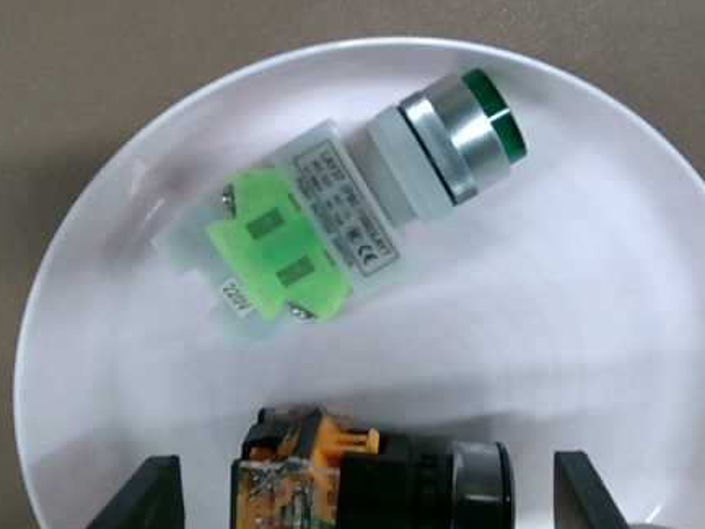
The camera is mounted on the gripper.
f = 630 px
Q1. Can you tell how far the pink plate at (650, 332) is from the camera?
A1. Approx. 16.3 centimetres.

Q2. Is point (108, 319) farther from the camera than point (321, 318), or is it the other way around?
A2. Point (108, 319).

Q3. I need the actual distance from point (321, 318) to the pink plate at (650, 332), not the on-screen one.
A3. Approx. 9.0 centimetres.

